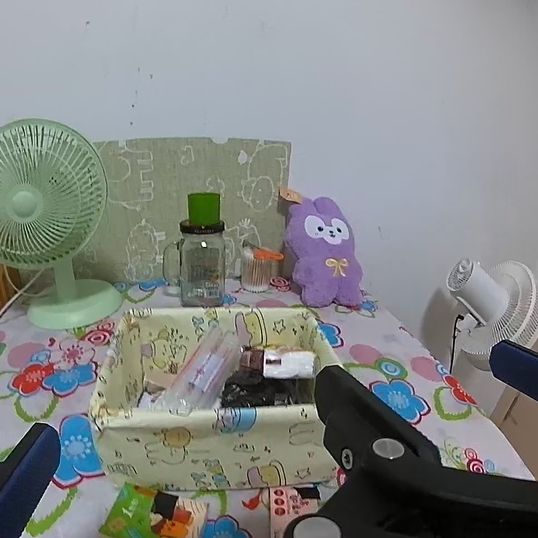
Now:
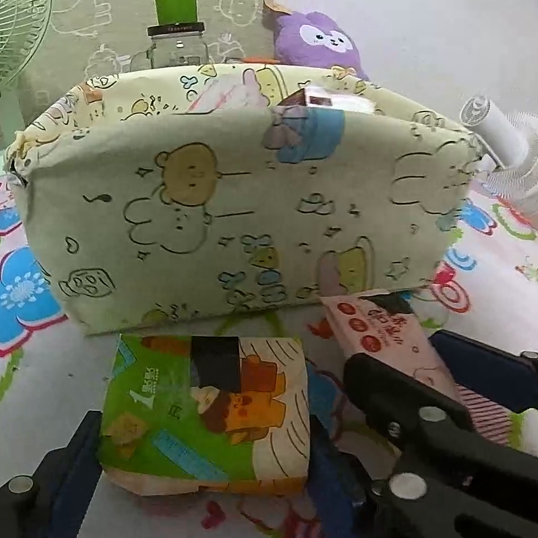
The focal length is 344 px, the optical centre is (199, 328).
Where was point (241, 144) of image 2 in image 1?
[201, 427]
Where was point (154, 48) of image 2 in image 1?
[183, 242]
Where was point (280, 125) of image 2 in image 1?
[221, 420]
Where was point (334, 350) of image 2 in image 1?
[254, 515]
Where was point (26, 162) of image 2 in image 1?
[101, 422]
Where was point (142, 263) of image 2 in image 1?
[151, 466]
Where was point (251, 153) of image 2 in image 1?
[207, 430]
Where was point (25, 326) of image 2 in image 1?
[78, 474]
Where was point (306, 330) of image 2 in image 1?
[240, 503]
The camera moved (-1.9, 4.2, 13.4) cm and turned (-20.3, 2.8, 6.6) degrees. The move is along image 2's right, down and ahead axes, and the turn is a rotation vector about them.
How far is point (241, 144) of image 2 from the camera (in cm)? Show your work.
In image 1: (201, 427)
Lens distortion: too large to triangulate
Estimated depth ≈ 9.4 cm
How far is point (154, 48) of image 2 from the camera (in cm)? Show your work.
In image 1: (183, 242)
Lens distortion: too large to triangulate
Estimated depth ≈ 31.5 cm
